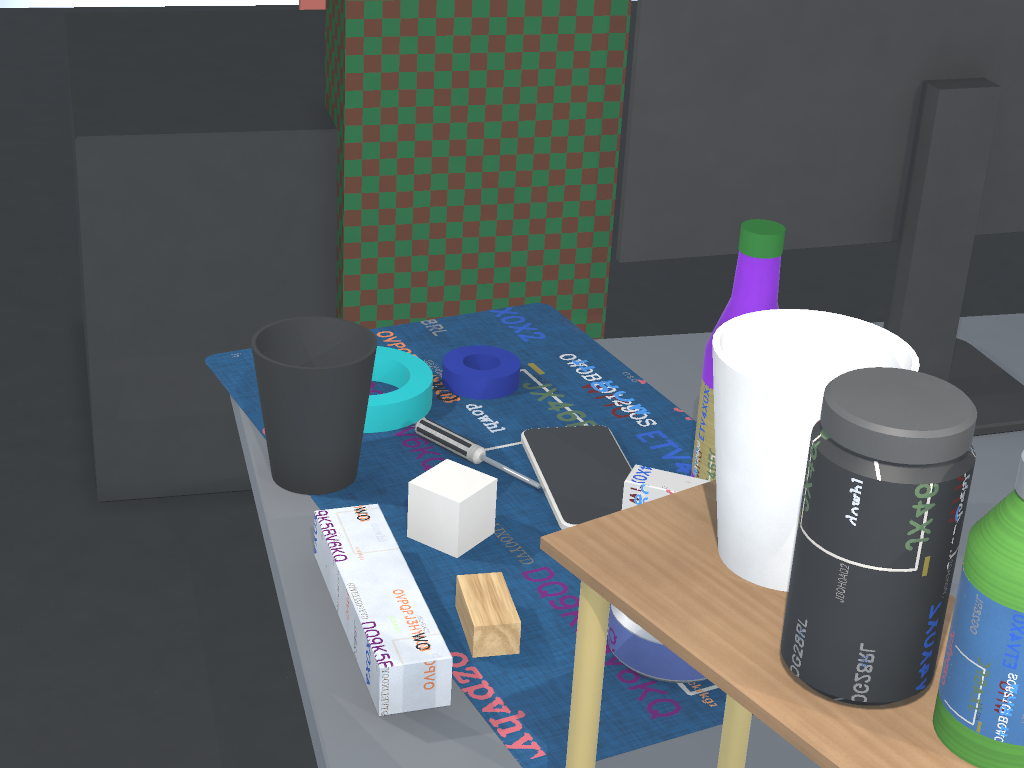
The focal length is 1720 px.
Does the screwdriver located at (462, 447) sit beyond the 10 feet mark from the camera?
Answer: no
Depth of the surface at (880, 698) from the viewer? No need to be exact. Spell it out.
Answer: two feet
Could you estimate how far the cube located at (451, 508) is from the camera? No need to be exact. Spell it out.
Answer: four feet
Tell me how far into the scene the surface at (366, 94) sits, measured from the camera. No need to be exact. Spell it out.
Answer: eight feet
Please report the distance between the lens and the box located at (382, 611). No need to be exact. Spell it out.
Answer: four feet
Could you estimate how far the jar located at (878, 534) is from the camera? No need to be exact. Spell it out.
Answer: two feet
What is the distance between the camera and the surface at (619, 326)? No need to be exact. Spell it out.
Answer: eleven feet
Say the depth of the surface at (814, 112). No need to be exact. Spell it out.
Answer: four feet
